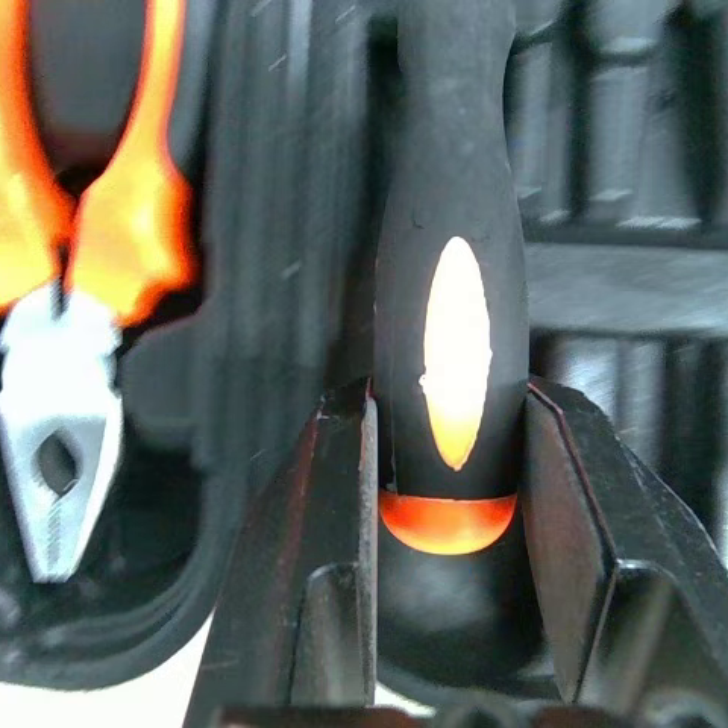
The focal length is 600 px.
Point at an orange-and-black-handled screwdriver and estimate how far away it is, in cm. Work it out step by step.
Location: (451, 287)
Endpoints: (376, 276), (524, 276)
Size in pixels = 524 - 376 = 148 px
Actual size ≈ 2.1 cm
Distance from the camera = focal length × actual size / size in pixels = 600 × 2.1 / 148 = 8.5 cm
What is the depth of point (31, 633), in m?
0.107
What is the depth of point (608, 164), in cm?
10.8
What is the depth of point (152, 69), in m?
0.103
